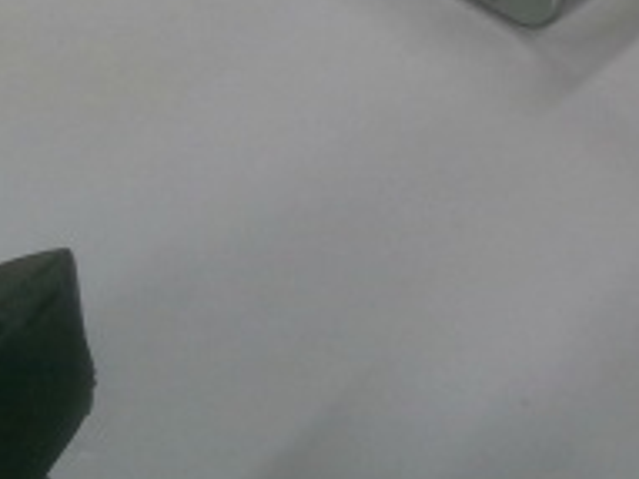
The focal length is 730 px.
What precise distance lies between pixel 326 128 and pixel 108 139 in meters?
0.057

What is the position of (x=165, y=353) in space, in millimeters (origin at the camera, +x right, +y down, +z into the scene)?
(-31, 23, 151)

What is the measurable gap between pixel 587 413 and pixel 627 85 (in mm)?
86

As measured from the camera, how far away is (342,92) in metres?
0.186

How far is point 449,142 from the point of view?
0.171m

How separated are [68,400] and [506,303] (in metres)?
0.089

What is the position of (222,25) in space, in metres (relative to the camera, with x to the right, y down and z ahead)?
(-0.028, -0.061, 0.209)

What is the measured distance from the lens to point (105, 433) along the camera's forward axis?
0.469 ft

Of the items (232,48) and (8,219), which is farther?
(232,48)

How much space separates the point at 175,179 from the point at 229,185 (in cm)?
1.4

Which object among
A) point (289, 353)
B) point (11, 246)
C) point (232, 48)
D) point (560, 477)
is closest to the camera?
point (560, 477)

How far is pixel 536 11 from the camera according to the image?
18.3 centimetres

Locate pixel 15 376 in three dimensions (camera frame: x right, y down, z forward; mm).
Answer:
(-31, 14, 76)

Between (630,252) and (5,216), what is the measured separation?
144 mm

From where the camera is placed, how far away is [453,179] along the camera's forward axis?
16.5 centimetres

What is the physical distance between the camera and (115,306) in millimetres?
159

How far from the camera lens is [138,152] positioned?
18.5 centimetres

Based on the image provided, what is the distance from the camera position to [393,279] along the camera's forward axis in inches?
5.98

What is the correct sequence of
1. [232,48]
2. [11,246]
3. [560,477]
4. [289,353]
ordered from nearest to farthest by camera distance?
[560,477] → [289,353] → [11,246] → [232,48]

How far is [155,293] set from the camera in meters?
0.160

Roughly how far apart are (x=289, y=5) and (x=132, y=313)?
10.3 cm

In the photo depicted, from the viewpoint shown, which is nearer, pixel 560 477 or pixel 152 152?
pixel 560 477

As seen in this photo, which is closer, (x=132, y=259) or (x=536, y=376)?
(x=536, y=376)
